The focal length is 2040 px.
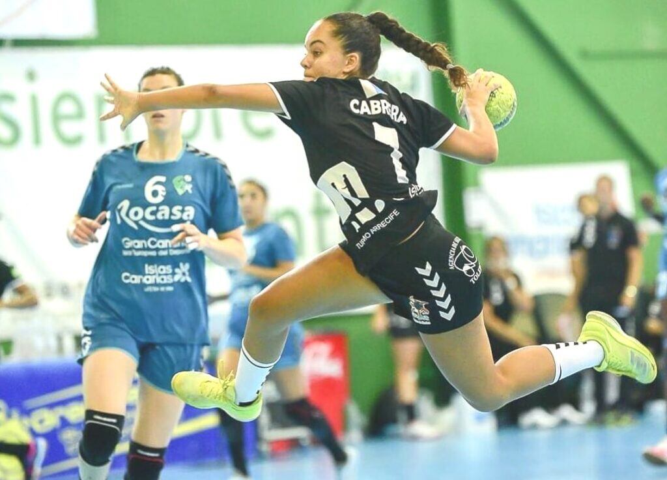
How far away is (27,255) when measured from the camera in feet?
58.4

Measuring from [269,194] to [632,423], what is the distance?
4.03 metres

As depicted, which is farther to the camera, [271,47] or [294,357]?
[271,47]

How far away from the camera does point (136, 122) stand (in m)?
18.2

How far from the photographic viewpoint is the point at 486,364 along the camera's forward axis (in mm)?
7401

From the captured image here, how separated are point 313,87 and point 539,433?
11.4m

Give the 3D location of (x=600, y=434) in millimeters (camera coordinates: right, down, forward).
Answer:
(2234, 1624, 17056)

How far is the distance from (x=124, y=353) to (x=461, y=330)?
1.49m

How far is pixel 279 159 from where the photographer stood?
19.5 m

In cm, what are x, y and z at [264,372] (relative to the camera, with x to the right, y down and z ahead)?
(-26, 49, 754)

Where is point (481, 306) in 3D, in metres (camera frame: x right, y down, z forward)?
(0.53, 0.24, 7.32)

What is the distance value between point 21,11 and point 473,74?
415 inches

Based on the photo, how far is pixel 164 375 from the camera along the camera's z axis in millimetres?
8190

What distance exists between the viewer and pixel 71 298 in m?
17.7

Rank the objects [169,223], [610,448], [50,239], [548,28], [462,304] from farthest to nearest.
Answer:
[548,28], [50,239], [610,448], [169,223], [462,304]

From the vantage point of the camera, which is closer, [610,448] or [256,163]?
[610,448]

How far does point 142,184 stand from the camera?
846 cm

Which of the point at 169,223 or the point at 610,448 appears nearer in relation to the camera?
the point at 169,223

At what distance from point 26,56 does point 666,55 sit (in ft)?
25.9

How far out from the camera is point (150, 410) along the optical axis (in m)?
8.13

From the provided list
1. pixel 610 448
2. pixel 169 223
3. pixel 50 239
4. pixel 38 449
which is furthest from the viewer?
pixel 50 239

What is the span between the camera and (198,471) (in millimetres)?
15084

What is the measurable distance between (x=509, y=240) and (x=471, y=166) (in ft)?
2.79
